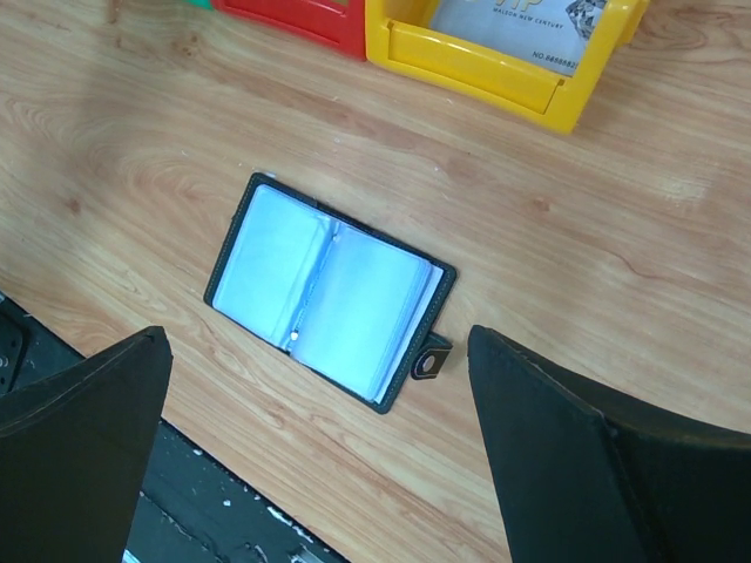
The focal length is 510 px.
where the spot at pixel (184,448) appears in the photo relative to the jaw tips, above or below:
below
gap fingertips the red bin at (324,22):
216 mm
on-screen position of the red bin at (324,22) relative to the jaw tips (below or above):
above
